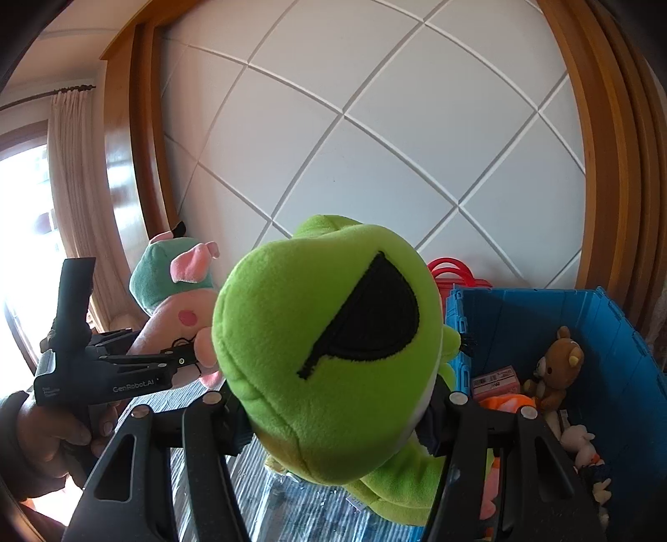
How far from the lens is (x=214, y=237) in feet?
3.105

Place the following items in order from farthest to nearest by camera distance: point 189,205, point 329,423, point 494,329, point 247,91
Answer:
1. point 189,205
2. point 247,91
3. point 494,329
4. point 329,423

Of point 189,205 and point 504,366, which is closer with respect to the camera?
point 504,366

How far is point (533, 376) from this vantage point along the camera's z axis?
1.543 ft

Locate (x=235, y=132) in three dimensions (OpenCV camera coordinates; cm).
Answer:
(-34.2, -52.2, 73.7)

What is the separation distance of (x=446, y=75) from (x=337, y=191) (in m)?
0.498

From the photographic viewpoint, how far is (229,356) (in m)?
0.066

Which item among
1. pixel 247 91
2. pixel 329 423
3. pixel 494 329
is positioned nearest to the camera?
pixel 329 423

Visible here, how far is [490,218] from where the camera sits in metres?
0.624

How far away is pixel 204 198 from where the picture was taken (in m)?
0.885

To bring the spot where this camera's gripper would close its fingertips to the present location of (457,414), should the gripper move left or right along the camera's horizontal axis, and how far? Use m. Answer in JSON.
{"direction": "right", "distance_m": 0.041}

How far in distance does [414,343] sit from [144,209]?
115.4cm

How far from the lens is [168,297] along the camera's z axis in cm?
21.2

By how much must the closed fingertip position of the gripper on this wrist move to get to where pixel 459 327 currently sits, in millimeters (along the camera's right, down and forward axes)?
(200, 35, 240)

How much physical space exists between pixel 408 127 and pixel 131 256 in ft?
4.257

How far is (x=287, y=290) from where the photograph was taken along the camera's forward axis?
67mm

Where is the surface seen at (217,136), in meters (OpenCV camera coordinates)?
(-0.423, -0.536, 0.758)

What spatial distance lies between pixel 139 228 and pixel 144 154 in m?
0.324

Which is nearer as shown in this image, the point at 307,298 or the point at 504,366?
the point at 307,298

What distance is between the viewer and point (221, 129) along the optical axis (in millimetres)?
742

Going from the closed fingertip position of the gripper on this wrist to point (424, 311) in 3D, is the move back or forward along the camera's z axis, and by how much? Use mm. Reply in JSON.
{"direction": "back", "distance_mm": 52}

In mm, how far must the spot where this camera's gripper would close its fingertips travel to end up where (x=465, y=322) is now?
330

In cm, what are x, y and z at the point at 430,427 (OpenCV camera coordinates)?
(3.3, 4.9, 7.2)

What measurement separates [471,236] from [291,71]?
2.482 feet

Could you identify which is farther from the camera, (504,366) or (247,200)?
(247,200)

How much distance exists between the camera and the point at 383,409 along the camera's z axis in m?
0.066

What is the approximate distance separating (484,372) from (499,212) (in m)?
0.446
